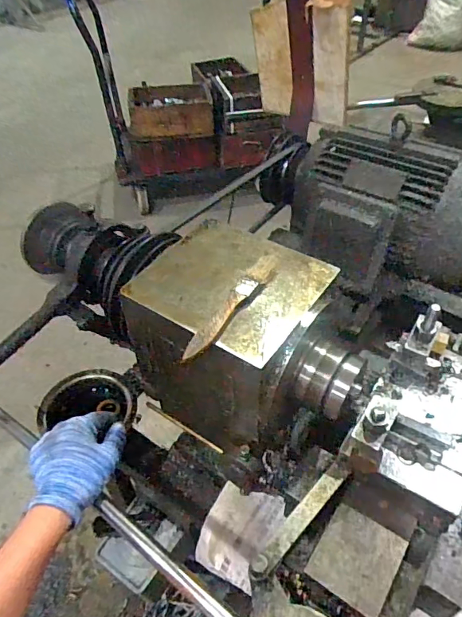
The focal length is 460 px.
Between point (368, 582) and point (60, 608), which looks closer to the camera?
point (368, 582)

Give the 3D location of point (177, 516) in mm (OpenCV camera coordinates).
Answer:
(-75, 290, 639)

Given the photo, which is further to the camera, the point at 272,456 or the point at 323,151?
the point at 323,151

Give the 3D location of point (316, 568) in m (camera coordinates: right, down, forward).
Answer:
(0.076, 0.230, 0.405)

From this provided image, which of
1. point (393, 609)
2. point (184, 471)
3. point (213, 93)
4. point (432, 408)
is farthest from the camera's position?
point (213, 93)

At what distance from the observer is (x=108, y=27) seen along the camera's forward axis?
90.91 inches

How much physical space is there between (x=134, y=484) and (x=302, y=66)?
0.796 meters

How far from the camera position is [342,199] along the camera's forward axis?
0.630 meters

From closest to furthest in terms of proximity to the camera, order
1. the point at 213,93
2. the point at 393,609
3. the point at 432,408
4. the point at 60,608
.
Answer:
the point at 393,609 → the point at 432,408 → the point at 60,608 → the point at 213,93

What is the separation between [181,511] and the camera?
639mm

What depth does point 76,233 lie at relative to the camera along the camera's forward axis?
0.645 m

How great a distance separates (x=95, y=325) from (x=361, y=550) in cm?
39.9

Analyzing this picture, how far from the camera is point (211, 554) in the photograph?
59.2 centimetres

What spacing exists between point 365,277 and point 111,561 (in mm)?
521

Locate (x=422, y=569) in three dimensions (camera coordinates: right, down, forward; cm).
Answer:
(17.4, 23.7, 41.6)

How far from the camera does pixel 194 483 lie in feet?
2.097

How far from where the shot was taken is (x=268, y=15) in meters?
0.829

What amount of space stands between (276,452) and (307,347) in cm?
13.3

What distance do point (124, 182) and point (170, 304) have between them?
2.046 metres

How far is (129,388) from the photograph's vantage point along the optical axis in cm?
68.1

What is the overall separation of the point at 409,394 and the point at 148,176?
209.6cm

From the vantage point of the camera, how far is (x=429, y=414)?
46.4 centimetres

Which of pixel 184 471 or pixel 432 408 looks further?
pixel 184 471
